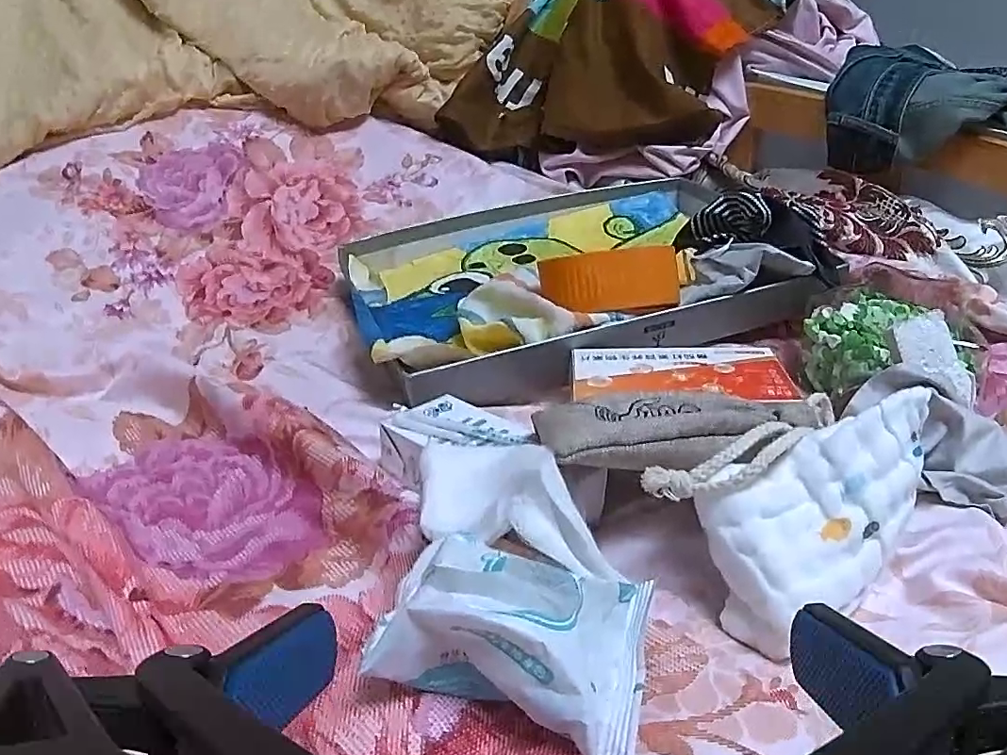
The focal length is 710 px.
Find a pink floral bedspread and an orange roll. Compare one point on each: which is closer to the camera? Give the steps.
Pink floral bedspread: at (85, 376), depth ≈ 38.0 cm
Orange roll: at (608, 279), depth ≈ 44.5 cm
Depths: 38.0 < 44.5
Closer: pink floral bedspread
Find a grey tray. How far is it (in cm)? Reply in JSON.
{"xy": [537, 367], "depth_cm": 43.1}
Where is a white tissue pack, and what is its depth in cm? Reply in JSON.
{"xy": [519, 631], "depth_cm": 19.7}
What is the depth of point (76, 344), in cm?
41.7
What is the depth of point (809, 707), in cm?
21.6
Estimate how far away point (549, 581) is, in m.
0.216
